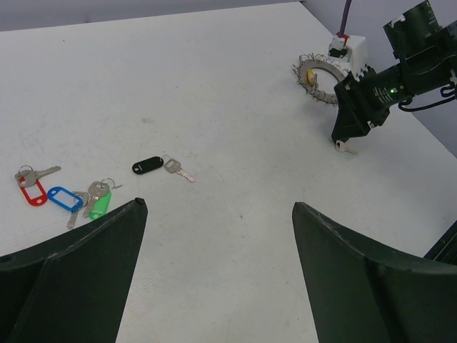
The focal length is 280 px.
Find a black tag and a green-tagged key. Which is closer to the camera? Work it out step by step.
Black tag: at (153, 163), depth ≈ 42.7 cm
Green-tagged key: at (101, 206), depth ≈ 37.6 cm
Compare the depths: 37.6 < 42.7
Closer: green-tagged key
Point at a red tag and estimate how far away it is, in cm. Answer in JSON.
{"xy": [37, 199], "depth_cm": 35.8}
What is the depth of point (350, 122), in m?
0.497
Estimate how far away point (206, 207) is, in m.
0.421
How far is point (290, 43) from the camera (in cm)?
70.8
